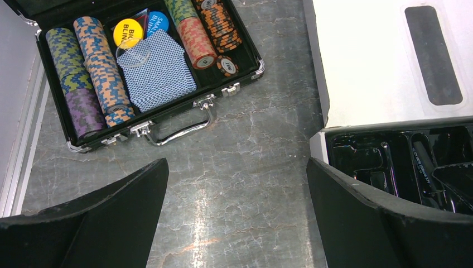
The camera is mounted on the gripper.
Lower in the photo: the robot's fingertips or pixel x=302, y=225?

Pixel x=302, y=225

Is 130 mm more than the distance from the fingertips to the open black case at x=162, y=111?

Nope

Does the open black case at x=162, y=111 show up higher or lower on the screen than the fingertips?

Higher

